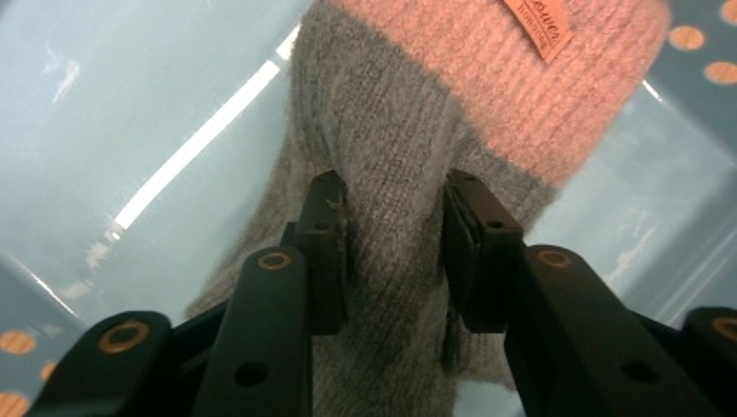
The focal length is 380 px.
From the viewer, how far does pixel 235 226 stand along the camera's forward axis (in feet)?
0.44

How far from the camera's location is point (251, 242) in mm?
128

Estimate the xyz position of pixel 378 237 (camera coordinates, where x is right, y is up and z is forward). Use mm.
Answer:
(2, -7, 91)

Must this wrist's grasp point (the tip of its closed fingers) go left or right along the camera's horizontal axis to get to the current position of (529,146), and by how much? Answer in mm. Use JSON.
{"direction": "right", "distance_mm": 33}

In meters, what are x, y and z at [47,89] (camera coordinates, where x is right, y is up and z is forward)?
(-0.109, 0.041, 0.128)

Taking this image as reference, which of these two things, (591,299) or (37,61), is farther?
(37,61)

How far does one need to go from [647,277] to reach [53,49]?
0.22 metres

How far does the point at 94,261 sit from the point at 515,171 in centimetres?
14.2

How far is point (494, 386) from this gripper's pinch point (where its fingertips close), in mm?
68

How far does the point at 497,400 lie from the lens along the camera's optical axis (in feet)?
0.44

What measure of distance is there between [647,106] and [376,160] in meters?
0.11

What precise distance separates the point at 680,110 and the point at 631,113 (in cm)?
1.7

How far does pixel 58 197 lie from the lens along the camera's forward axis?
5.12 inches

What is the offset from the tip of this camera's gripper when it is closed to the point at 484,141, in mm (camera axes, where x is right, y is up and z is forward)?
(21, 26, -12)

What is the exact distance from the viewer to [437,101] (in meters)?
0.10

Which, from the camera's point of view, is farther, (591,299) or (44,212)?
(44,212)

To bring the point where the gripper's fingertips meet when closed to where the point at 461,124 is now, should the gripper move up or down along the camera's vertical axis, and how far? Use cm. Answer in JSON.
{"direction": "up", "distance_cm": 3.0}

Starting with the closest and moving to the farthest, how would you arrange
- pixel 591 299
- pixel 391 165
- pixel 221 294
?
pixel 591 299 < pixel 391 165 < pixel 221 294

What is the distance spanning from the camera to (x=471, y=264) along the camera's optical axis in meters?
0.08

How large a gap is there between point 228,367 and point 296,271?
0.074 ft

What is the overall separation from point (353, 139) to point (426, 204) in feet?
0.08

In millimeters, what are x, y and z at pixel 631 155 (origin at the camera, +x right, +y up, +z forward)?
(94, 19, 133)

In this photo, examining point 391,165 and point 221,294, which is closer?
point 391,165

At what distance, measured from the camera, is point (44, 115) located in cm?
12.8

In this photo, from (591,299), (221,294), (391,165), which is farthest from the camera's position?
(221,294)

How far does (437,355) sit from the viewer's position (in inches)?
3.97

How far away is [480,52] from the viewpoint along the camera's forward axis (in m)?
0.10
